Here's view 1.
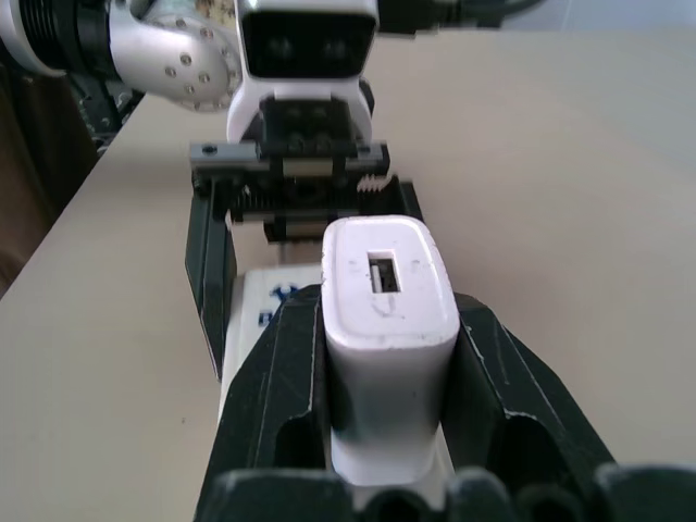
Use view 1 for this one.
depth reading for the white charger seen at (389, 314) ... 0.07 m
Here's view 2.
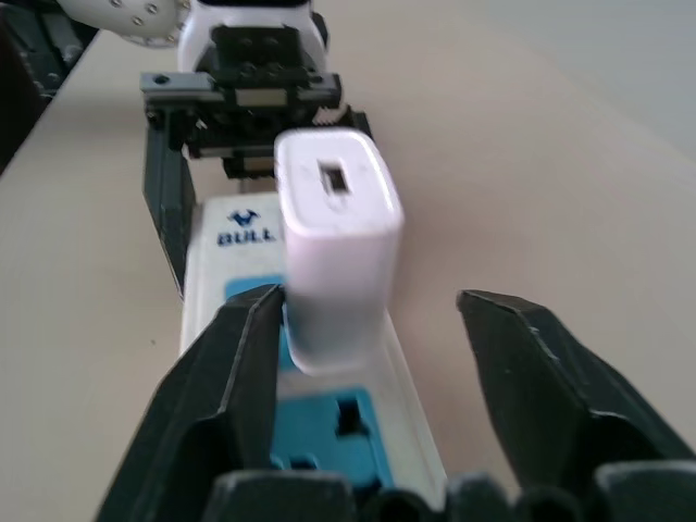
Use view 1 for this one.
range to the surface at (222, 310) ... 0.14 m
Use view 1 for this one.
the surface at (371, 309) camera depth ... 0.07 m
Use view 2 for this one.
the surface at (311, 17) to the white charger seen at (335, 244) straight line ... 0.15 m
